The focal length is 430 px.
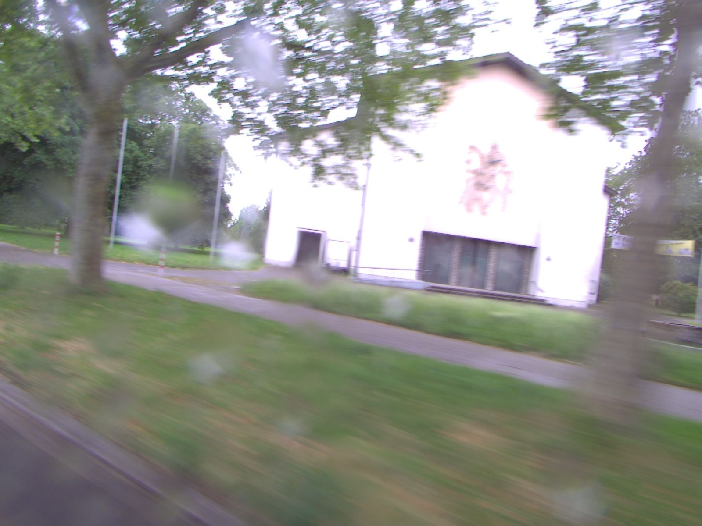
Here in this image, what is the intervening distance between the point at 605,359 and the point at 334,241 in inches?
1095

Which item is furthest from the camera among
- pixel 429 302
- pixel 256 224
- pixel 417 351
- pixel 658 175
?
pixel 256 224

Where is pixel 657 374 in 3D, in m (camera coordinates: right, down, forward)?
(2.50, 0.87, 3.41)

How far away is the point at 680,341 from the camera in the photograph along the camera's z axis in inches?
420

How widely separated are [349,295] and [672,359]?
7448mm

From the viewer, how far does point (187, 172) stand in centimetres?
3208

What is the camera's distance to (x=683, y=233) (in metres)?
3.31

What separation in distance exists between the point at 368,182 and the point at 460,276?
8493 millimetres

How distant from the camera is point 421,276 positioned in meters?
26.8

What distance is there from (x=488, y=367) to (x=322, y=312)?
5217 millimetres

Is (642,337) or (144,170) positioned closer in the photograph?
(642,337)

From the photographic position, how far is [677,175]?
3.26m

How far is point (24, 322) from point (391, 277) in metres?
21.6

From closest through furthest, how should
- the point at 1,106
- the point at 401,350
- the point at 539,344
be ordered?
the point at 401,350 < the point at 539,344 < the point at 1,106

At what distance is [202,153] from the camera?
32012mm

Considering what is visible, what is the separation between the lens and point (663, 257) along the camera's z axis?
10.8ft

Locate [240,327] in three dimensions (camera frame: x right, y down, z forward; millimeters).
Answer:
(-1854, 1042, 7346)

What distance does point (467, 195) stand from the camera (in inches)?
1092

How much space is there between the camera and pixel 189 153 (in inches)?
1261

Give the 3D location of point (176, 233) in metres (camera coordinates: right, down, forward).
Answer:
(-12.40, -2.01, 31.39)

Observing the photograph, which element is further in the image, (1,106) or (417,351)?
(1,106)

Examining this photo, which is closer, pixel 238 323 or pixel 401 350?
pixel 401 350

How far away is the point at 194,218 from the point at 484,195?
20.8 metres
